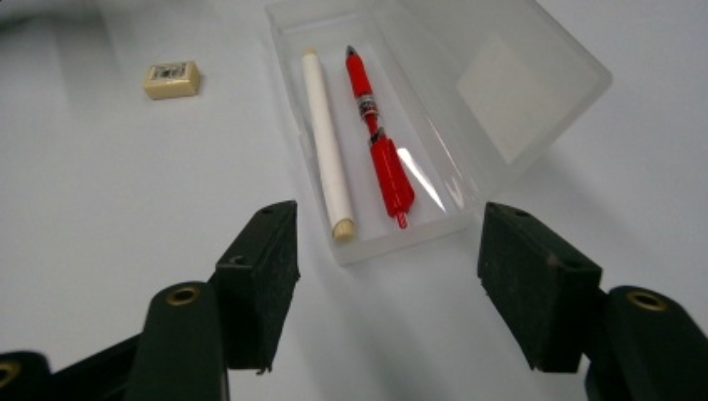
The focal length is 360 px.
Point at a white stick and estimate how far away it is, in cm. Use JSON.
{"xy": [326, 142], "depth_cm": 20.1}
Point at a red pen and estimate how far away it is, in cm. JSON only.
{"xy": [376, 139], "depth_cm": 20.4}
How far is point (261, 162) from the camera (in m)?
0.211
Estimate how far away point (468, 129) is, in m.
0.182
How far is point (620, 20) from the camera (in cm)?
25.4
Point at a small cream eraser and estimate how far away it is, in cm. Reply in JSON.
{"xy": [171, 81], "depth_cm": 24.0}
